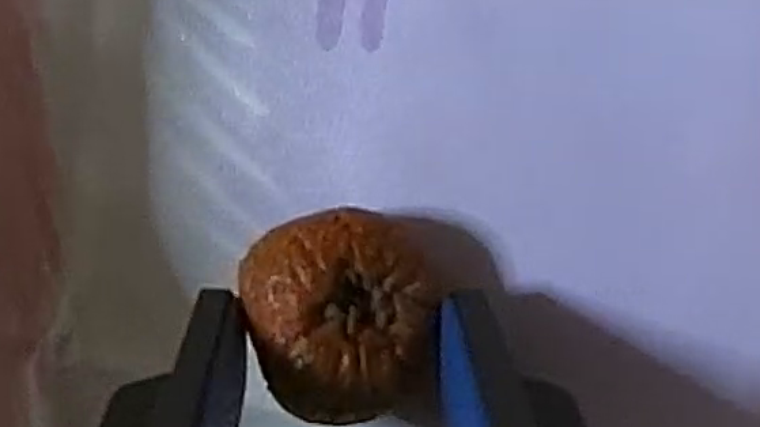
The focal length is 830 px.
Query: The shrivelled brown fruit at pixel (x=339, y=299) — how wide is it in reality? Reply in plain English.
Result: Probably around 2.7 centimetres.
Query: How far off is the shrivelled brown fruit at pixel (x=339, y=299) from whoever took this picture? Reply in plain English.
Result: Its depth is about 11.6 centimetres.
